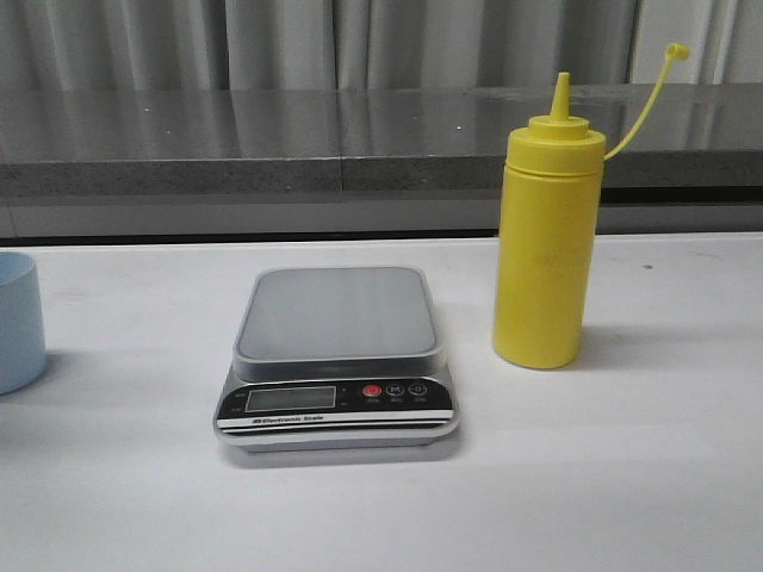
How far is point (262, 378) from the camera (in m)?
0.377
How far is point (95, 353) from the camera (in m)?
0.452
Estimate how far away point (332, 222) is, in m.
0.674
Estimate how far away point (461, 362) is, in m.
0.433
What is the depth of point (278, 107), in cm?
126.0
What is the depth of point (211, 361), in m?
0.439
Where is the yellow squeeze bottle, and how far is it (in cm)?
(554, 167), 36.8 cm
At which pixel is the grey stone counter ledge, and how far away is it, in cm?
(699, 140), 121.8 cm
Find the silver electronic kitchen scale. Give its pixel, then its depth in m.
(339, 375), 0.378 m
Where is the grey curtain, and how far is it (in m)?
(47, 45), 1.263 m
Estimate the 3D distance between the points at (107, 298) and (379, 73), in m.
0.829
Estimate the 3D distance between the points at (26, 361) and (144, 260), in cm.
23.5
